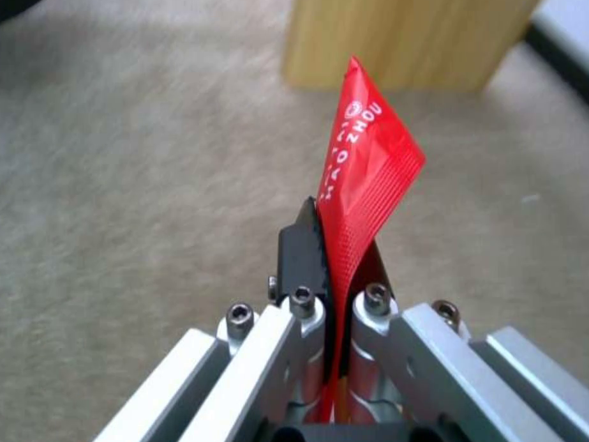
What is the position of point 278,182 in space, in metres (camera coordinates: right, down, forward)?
(-0.017, -0.030, 0.330)

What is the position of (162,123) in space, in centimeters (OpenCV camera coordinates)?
(-13.9, -7.7, 32.4)

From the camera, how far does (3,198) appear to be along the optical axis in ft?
0.792

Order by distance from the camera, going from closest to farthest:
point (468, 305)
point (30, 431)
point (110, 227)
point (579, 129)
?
point (30, 431)
point (110, 227)
point (468, 305)
point (579, 129)

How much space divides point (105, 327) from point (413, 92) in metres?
0.501

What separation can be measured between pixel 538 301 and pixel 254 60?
0.431 m

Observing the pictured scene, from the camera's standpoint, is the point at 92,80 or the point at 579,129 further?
the point at 579,129

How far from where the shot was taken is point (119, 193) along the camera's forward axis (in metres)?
0.271

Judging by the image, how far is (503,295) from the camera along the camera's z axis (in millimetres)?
365

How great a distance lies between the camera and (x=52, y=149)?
0.274 meters

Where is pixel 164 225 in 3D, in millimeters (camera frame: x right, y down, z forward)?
(-112, 3, 266)

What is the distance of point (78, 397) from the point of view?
19.4 centimetres

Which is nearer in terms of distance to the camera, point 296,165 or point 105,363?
point 105,363

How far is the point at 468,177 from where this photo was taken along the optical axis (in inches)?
18.04

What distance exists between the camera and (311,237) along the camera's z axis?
0.120 m

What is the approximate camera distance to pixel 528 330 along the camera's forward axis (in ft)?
1.142

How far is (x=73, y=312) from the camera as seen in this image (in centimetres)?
21.6

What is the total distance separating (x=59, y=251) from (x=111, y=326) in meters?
0.065

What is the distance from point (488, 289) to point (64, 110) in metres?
0.478

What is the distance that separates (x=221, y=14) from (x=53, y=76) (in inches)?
9.43

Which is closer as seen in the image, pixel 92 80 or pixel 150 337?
pixel 150 337

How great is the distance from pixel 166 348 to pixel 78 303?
6.8cm

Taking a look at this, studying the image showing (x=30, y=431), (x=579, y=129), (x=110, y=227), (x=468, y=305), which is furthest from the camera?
(x=579, y=129)
